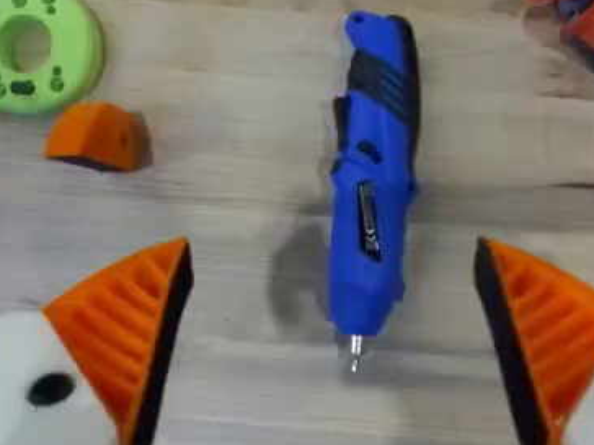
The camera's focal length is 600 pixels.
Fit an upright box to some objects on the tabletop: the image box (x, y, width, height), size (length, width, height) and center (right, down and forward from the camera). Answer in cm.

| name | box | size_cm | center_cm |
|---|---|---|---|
| orange plastic block | [44, 103, 103, 68] | [3.8, 2.7, 8.8] | [-11.7, -5.0, 36.9] |

